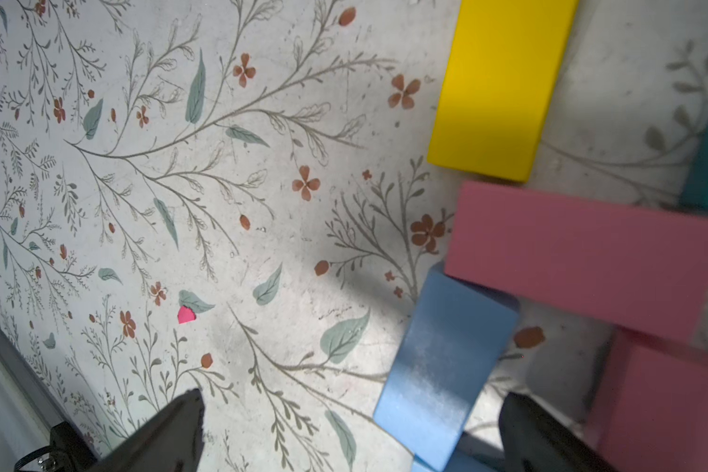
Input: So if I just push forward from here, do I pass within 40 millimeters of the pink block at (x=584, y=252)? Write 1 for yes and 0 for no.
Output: 0
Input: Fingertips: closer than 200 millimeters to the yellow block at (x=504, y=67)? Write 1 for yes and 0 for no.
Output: 1
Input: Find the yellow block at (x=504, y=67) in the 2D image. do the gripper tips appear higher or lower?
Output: The gripper tips are lower in the 2D image.
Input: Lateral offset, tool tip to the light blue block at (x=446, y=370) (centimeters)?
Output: About 2.9 centimeters right.
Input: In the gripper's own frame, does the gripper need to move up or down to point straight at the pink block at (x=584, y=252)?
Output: In the tool frame, pointing straight at the pink block at (x=584, y=252) requires the gripper to move up.
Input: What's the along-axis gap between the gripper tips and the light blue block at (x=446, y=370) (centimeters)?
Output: 1.2 centimeters.
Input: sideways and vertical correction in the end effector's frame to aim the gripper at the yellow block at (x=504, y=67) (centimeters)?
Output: The gripper should go 4.1 centimeters right and 8.7 centimeters up.
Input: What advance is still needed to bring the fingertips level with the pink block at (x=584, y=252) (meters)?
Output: It's 0.011 meters.
